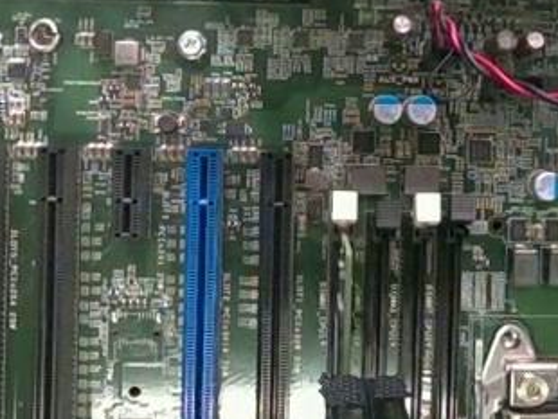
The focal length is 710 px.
the spot at <495, 47> distance from viewpoint (centimetres) = 19
estimated depth of the spot at <62, 135> (centimetres) = 21
the spot at <490, 189> depth value (centimetres) = 20
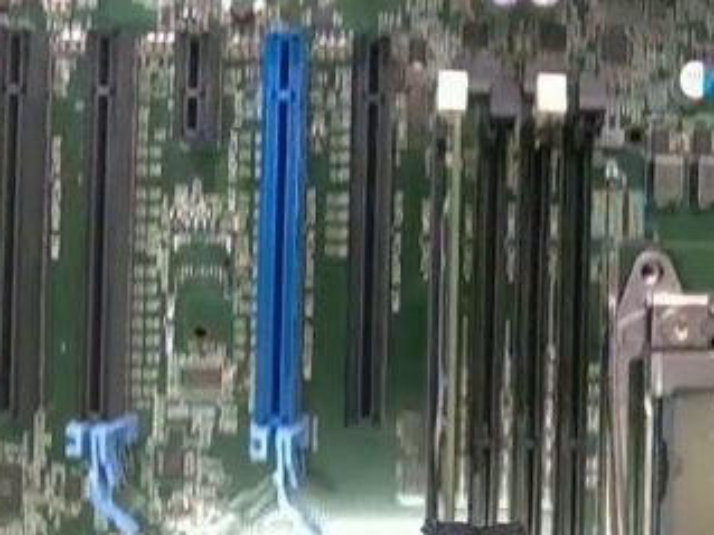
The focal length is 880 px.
the spot at <569, 269> distance from viewpoint (centimetres) = 21
estimated depth of the spot at <7, 301> (centimetres) = 21
the spot at <211, 468> depth value (centimetres) = 22
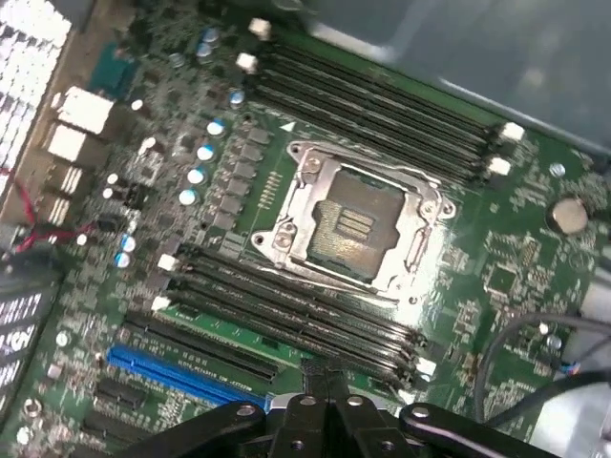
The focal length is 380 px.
the spot at <559, 376> distance from viewpoint (centimetres) = 22
estimated depth of the spot at <34, 51> (centimetres) = 16
the spot at <557, 88> depth value (centimetres) = 18
